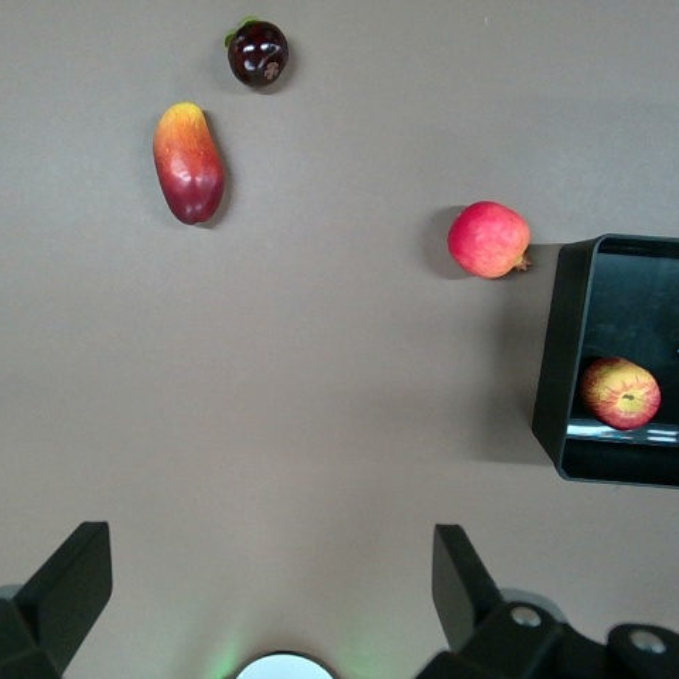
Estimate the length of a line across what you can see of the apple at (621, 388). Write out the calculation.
Physical size ≈ 6.7 cm
Endpoints: (603, 422), (635, 364)
Size in the image = sqrt((635 - 603)^2 + (422 - 364)^2) = 66 px
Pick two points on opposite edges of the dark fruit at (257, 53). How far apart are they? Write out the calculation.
Physical size ≈ 5.8 cm
Endpoints: (228, 53), (287, 53)
Size in the image = 287 - 228 = 59 px
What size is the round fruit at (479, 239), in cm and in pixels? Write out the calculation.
Physical size ≈ 7.7 cm
Endpoints: (449, 239), (529, 239)
Size in the image = 529 - 449 = 80 px
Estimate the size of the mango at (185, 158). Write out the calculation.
Physical size ≈ 11.7 cm
Endpoints: (168, 107), (206, 220)
Size in the image = sqrt((206 - 168)^2 + (220 - 107)^2) = 119 px
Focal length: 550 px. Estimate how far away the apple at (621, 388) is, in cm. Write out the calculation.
Distance from the camera = focal length * physical size / size in the image = 550 * 6.7 / 66 = 55.8 cm
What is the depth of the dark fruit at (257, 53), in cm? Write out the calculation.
Distance from the camera = focal length * physical size / size in the image = 550 * 5.8 / 59 = 54.1 cm
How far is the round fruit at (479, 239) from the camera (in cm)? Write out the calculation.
Distance from the camera = focal length * physical size / size in the image = 550 * 7.7 / 80 = 52.9 cm
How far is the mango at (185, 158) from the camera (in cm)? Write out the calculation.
Distance from the camera = focal length * physical size / size in the image = 550 * 11.7 / 119 = 54.1 cm
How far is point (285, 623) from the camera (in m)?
0.70
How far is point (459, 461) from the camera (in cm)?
64.9
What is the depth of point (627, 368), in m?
0.56
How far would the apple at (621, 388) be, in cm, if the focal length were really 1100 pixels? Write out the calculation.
Distance from the camera = focal length * physical size / size in the image = 1100 * 6.7 / 66 = 111.7 cm
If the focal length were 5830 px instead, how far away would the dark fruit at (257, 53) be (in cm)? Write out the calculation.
Distance from the camera = focal length * physical size / size in the image = 5830 * 5.8 / 59 = 573.1 cm
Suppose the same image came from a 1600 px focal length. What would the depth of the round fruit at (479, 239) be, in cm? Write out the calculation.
Distance from the camera = focal length * physical size / size in the image = 1600 * 7.7 / 80 = 154.0 cm
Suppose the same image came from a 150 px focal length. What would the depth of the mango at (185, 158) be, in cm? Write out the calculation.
Distance from the camera = focal length * physical size / size in the image = 150 * 11.7 / 119 = 14.7 cm
